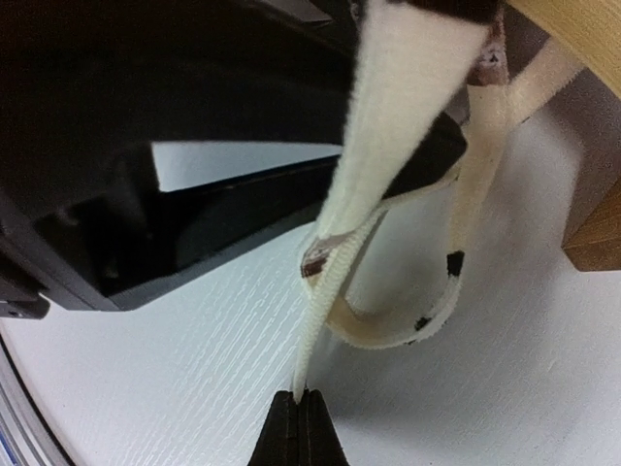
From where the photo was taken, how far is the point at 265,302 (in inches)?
4.16

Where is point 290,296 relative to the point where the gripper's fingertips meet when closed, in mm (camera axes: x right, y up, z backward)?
(-4, 32, -10)

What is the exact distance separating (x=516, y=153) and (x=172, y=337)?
0.444ft

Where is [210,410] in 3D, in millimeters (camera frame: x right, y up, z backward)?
(-34, -65, -107)

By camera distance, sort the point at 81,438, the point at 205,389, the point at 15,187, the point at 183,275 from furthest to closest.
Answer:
the point at 81,438 > the point at 205,389 > the point at 183,275 > the point at 15,187

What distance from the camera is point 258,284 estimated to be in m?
0.107

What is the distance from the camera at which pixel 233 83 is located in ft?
0.099

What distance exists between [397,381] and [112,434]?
0.444 ft

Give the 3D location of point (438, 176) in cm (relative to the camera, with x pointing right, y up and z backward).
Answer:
(2.8, 1.2, -6.6)

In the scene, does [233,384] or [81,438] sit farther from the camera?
[81,438]

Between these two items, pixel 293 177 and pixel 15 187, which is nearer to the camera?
pixel 15 187

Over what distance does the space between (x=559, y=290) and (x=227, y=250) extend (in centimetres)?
9.2

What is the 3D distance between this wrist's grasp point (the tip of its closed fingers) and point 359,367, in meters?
0.021

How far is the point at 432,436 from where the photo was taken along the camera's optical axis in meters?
0.083

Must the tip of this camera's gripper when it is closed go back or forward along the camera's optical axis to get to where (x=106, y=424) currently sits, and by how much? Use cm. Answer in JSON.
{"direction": "forward", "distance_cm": 3.1}

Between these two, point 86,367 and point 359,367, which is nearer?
point 359,367

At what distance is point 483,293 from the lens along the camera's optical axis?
85 mm

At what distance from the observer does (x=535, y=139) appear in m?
0.085

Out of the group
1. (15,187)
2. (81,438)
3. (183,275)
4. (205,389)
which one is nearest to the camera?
(15,187)

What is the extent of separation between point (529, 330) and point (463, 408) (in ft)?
0.098

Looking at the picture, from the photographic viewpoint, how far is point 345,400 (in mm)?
94

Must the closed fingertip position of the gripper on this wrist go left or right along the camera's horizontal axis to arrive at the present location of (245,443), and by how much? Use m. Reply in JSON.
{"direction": "left", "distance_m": 0.020}

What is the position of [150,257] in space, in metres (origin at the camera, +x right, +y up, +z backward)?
(-0.030, -0.005, -0.061)

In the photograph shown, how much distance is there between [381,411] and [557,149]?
0.098 metres

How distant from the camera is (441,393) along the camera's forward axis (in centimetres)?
8.5

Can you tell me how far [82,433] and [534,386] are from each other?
0.671 ft

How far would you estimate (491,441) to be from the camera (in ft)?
0.253
